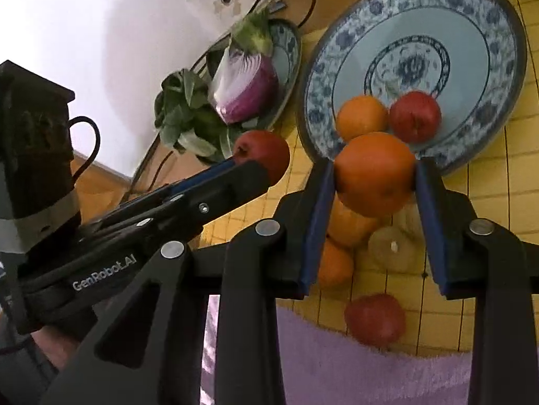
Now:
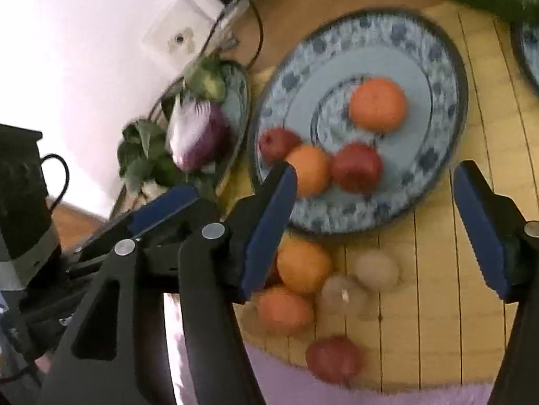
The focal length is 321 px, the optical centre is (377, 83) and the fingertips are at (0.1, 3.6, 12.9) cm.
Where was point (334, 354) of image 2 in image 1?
[376, 314]
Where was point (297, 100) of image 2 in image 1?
[350, 56]
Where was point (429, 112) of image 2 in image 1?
[486, 69]
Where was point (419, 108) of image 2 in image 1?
[476, 66]
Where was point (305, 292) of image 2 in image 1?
[349, 245]
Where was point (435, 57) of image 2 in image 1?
[493, 20]
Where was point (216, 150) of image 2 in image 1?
[262, 103]
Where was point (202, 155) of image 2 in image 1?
[247, 108]
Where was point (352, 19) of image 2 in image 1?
out of view
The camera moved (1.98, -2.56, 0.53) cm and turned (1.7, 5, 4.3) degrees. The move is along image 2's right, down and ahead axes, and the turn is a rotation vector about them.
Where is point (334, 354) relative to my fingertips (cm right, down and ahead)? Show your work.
Match in image 1: (376, 314)
Lens distortion: too large to triangulate
Depth by eye ≈ 12.5 cm
Right of the camera ≈ -2.3 cm
Down from the camera ≈ 14.5 cm
Offset = (right, down, depth) − fingertips = (-2.3, 14.5, 12.5) − (0.1, 3.6, 12.9) = (-2.4, 10.9, -0.4) cm
Between the fingers? no
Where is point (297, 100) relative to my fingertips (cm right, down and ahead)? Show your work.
Match in image 1: (350, 56)
Lens distortion: small
Corrected for the turn = (350, 56) rotated by (-1.7, -5, -4.3) degrees = (320, 68)
Parallax in y = 68 − 100 = -32 px
Pixels from centre = 68 − 83 = -15 px
Depth = (focal length × move down − pixels from centre × move ahead) / parallax = (321 × (-2.56) − (-15) × 0.53) / (-32) = (-821.76 − (-7.95)) / (-32) = -813.81 / (-32) = 25.4 cm
Right of the camera ≈ -6.5 cm
Down from the camera ≈ 1.4 cm
Offset = (right, down, depth) − fingertips = (-6.5, 1.4, 25.4) − (0.1, 3.6, 12.9) = (-6.6, -2.2, 12.5) cm
Between the fingers? no
